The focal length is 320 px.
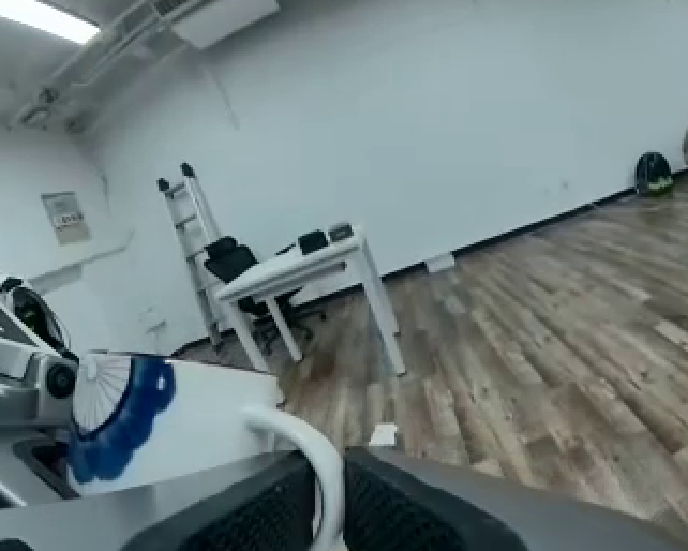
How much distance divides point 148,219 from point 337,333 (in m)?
2.592

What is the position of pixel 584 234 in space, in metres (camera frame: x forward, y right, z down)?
(2.370, 2.006, -0.355)

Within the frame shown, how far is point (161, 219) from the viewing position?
333.2 centimetres

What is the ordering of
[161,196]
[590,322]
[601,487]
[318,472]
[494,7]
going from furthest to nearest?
[161,196]
[494,7]
[590,322]
[601,487]
[318,472]

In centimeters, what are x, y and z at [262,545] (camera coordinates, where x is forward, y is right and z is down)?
(6.9, -2.1, 7.2)

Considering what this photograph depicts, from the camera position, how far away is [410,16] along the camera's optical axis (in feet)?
8.427

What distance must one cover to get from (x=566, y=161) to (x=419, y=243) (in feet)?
5.545

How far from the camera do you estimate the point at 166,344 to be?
3623 mm

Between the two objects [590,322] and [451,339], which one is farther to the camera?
[451,339]

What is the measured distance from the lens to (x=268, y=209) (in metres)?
3.186

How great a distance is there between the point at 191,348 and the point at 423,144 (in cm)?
335.6

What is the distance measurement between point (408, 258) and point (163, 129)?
2.941 metres

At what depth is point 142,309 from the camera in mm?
3383

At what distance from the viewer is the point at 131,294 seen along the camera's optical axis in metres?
3.296

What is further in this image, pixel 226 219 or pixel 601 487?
pixel 226 219

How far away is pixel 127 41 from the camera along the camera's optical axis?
2.273m

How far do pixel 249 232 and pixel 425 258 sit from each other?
71.20 inches

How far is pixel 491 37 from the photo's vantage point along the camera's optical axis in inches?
99.69

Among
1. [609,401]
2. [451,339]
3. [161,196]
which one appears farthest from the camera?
[161,196]

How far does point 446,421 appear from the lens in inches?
47.97

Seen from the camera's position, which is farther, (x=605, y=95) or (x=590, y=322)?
(x=605, y=95)

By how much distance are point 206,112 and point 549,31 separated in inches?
137.40

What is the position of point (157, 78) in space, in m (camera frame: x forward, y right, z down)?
(2.911, -1.992, -2.165)
